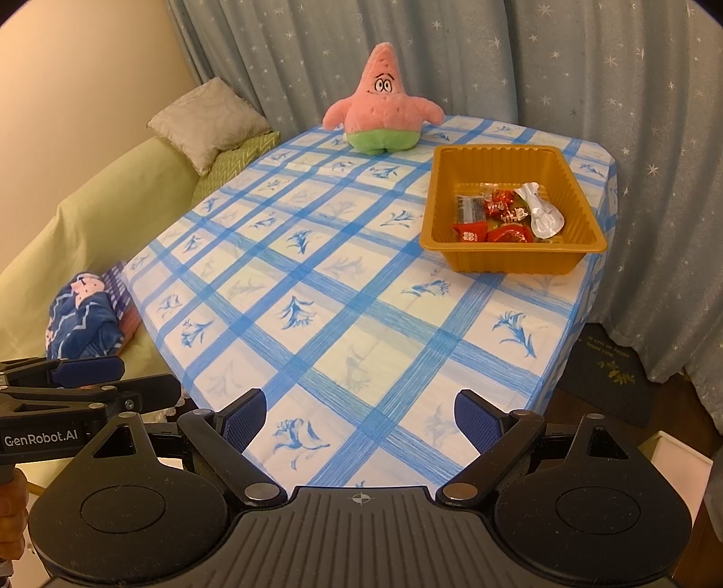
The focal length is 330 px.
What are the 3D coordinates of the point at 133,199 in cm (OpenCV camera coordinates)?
(-99.9, -49.8, 118.3)

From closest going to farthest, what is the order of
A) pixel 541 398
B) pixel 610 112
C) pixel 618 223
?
1. pixel 541 398
2. pixel 610 112
3. pixel 618 223

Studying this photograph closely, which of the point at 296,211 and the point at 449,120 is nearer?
the point at 296,211

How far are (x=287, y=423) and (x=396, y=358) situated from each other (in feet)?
0.43

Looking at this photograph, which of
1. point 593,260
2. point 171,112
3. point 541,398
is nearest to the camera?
point 541,398

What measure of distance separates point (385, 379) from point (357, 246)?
228 mm

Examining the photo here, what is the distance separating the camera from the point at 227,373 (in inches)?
15.24

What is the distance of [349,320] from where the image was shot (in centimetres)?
40.0

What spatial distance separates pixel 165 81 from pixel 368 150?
1466 mm

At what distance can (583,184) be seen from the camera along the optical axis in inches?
18.83

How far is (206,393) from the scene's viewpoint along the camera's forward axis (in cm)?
37.3

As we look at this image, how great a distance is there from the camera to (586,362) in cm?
102.8

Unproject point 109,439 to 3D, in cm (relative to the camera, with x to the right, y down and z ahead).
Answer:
(-6.4, 3.2, 6.4)

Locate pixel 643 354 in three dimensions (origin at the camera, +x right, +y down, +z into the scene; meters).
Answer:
(1.027, 0.150, 0.902)

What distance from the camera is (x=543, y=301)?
13.78 inches

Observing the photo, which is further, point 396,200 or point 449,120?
point 449,120

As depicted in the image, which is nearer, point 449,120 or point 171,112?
point 449,120

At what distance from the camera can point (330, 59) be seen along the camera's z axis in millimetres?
927

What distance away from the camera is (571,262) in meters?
0.34

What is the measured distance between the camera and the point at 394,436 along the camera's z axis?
0.29 meters

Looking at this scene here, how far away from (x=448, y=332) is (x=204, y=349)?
31.4cm

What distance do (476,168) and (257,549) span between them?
58.6 cm

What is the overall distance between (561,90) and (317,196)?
26.53 inches
